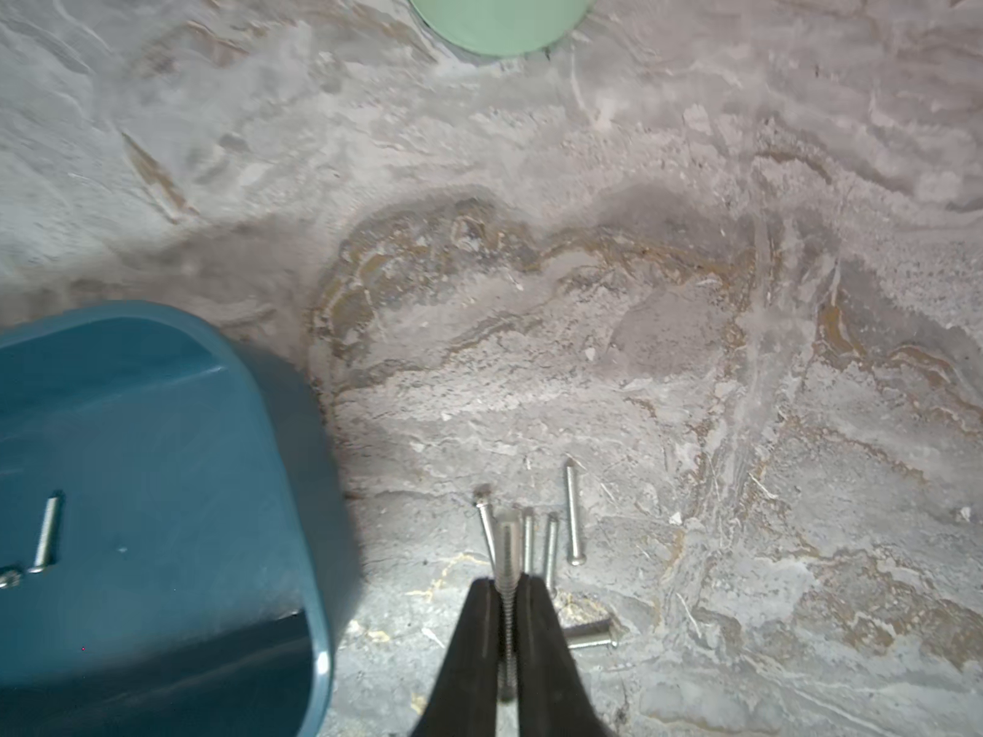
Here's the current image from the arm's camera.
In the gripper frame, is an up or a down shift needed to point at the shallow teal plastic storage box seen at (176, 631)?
To aim directly at the shallow teal plastic storage box seen at (176, 631), the end effector must shift, in its own frame, down.
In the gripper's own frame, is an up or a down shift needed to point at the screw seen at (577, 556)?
For pointing at the screw seen at (577, 556), the required vertical shift in the gripper's frame is down.
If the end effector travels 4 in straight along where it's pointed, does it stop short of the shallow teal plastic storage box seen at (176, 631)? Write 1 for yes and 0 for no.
0
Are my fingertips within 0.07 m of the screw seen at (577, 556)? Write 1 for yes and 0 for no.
0
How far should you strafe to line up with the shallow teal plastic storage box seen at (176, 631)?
Roughly 16.5 cm to the left for the shallow teal plastic storage box seen at (176, 631).
